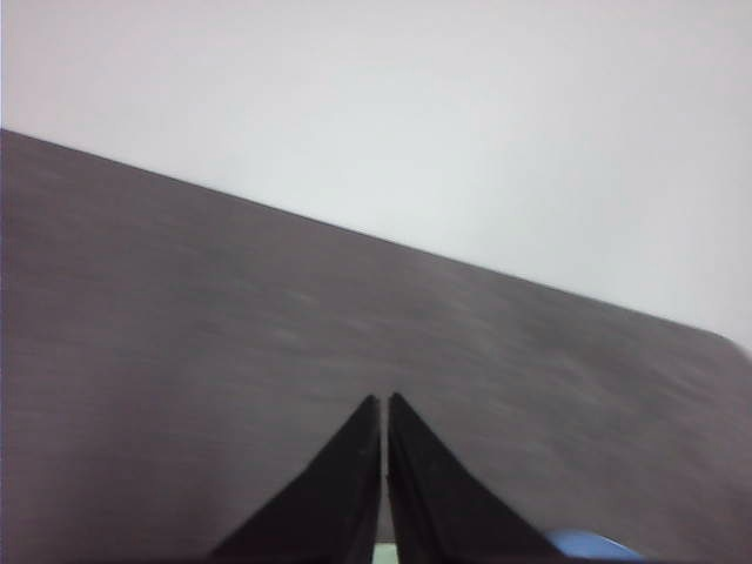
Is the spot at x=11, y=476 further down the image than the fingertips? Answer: Yes.
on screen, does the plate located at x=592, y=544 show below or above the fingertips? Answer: Below.
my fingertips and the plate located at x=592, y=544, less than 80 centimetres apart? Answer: Yes.
